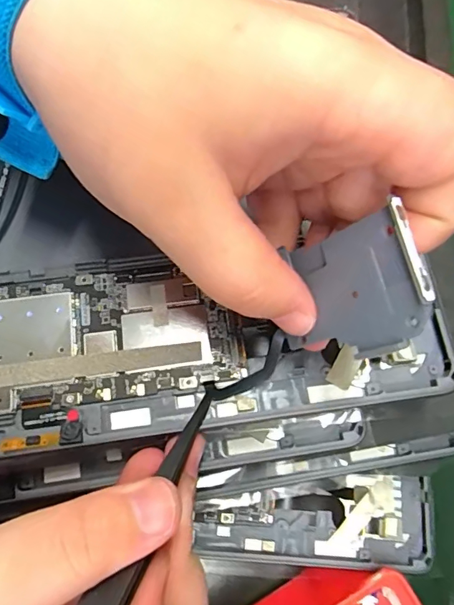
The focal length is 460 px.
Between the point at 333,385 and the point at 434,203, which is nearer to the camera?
the point at 434,203

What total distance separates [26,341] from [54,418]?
2.8 centimetres

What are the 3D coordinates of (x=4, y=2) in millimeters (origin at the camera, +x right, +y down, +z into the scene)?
(-49, -66, 100)

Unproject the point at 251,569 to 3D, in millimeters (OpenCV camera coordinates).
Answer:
(11, 114, 194)

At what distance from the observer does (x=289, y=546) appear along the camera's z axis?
20.1 cm

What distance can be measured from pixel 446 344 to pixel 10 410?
147 mm

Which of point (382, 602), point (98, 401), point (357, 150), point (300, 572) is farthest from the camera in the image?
point (382, 602)

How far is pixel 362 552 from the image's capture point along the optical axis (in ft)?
0.661

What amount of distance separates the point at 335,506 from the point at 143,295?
0.132m

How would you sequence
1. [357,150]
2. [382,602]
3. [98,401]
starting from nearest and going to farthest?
[357,150]
[98,401]
[382,602]

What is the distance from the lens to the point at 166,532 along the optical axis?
0.109 meters

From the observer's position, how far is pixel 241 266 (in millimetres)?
109

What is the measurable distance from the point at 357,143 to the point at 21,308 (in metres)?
0.122

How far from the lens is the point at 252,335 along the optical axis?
15.8 cm

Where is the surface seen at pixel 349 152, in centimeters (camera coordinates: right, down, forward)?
(2.6, -3.2, 9.8)

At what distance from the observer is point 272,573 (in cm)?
19.5

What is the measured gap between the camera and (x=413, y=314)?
0.105 m

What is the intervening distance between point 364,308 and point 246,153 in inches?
1.95

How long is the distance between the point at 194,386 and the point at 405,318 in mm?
75

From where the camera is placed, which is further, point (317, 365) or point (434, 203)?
point (317, 365)

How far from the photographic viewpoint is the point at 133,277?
16.4 cm

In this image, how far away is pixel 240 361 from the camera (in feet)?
0.511

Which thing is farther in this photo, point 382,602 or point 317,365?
point 382,602
